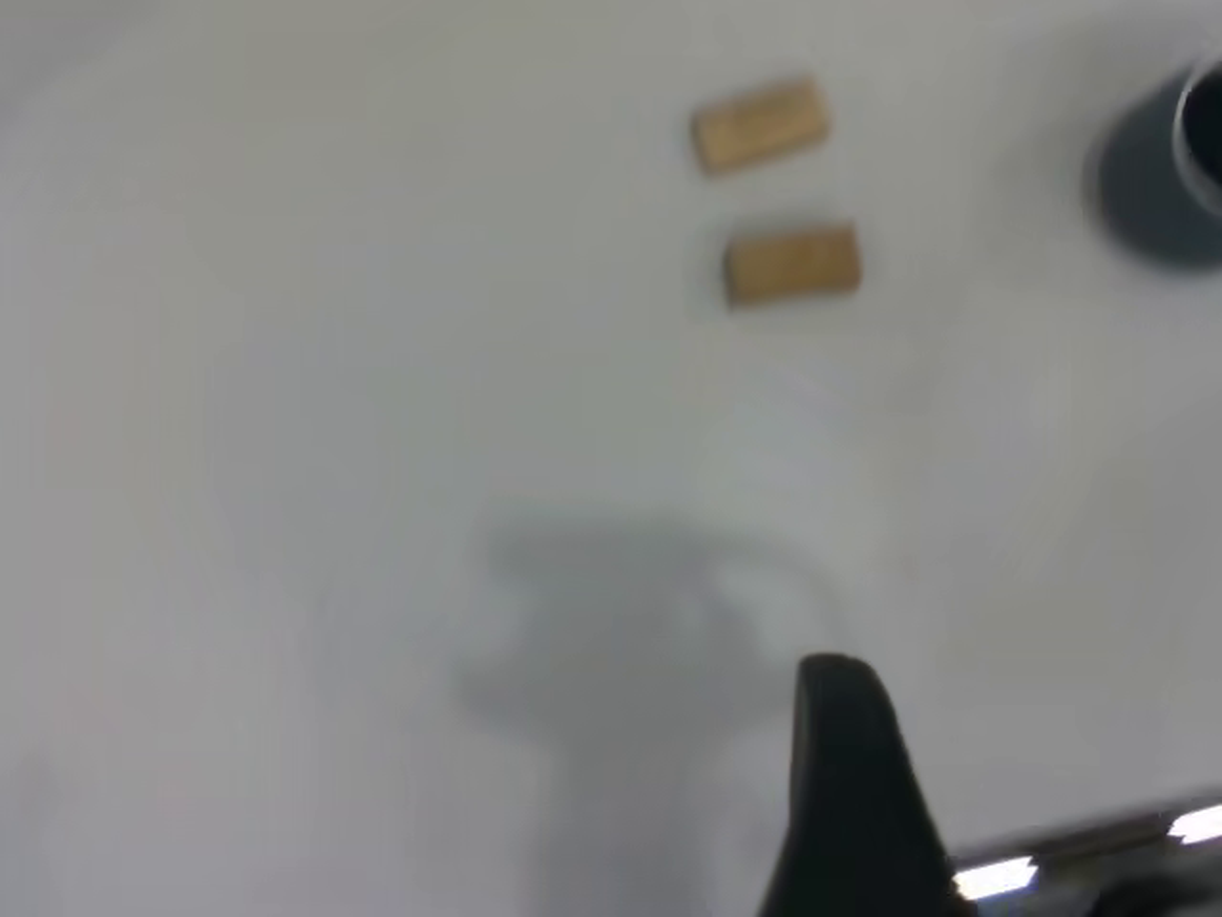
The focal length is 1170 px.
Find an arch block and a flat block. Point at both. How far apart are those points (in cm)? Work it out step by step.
Arch block: at (791, 262), depth ≈ 56.0 cm
Flat block: at (762, 125), depth ≈ 58.4 cm
Difference in the image plane ≈ 7.3 cm
Depth difference = 58.4 - 56.0 = 2.4 cm
Distance = sqrt(difference in the image plane^2 + depth difference^2) = sqrt(7.3^2 + 2.4^2) = 7.7 cm
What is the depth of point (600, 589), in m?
0.578
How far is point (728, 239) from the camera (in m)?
0.591
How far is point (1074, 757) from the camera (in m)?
0.556
